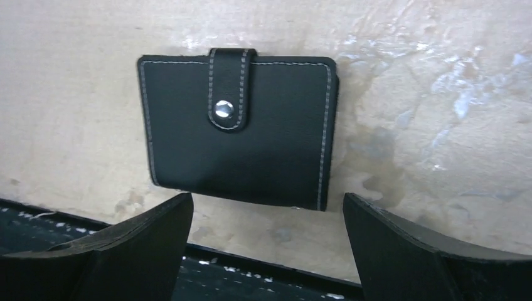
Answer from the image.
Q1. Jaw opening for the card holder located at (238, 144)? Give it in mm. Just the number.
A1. 103

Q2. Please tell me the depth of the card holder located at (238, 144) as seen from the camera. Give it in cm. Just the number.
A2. 14.0

